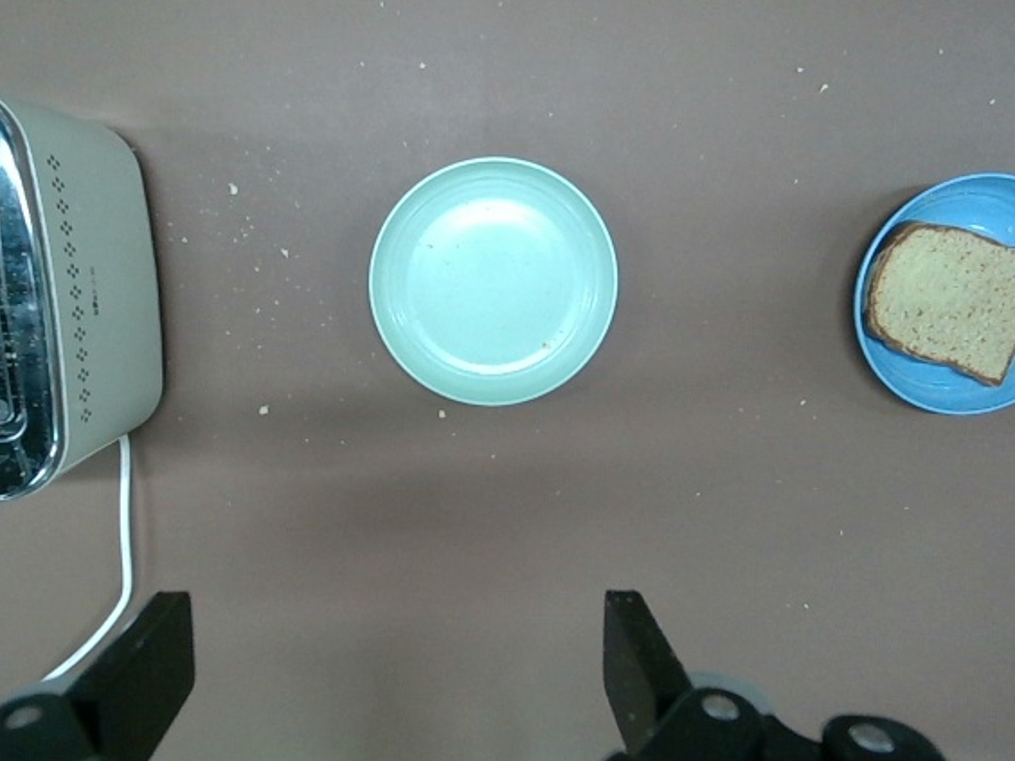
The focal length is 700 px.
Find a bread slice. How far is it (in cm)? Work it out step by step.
Pixel: (940, 288)
Edges: (925, 359), (972, 232)
Span in pixels = √((972 - 925)² + (359 - 232)²) = 135 px
True span ≈ 10.6 cm
Depth = focal length × true span / span in pixels = 700 × 10.6 / 135 = 55.0 cm
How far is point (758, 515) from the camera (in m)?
0.61
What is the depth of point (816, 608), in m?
0.63
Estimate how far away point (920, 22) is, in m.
0.55
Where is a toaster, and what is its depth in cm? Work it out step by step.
Pixel: (9, 204)
Edges: (12, 99), (12, 497)
Span in pixels = 497 - 99 = 398 px
True span ≈ 23.3 cm
Depth = focal length × true span / span in pixels = 700 × 23.3 / 398 = 41.0 cm
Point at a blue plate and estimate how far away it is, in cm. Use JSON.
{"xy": [976, 204], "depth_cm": 56.4}
